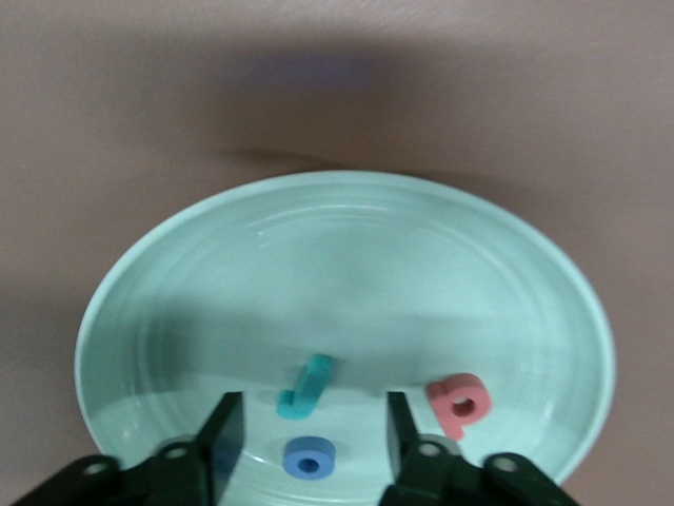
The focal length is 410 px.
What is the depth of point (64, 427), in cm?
18.6
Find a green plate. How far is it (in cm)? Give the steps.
Pixel: (348, 232)
Edge pixels: (78, 338), (612, 338)
Size in the image = 612 - 78 = 534 px
Real size: about 17.7 cm
Depth = focal length * real size / size in the image = 410 * 17.7 / 534 = 13.6 cm
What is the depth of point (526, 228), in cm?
11.6
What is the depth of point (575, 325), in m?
0.140
